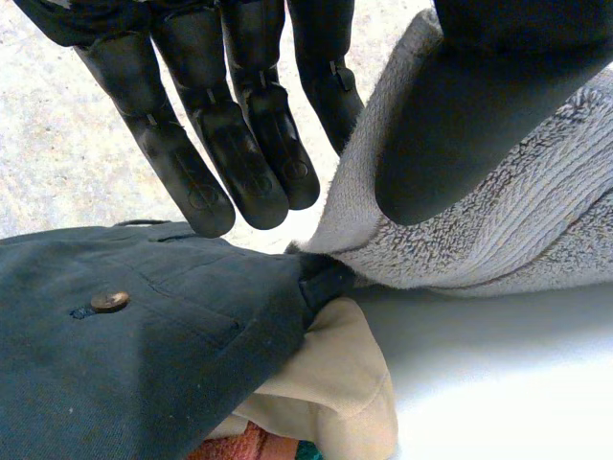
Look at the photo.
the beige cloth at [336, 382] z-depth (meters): 0.16
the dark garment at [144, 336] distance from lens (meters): 0.15
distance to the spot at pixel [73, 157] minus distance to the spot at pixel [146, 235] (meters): 0.23
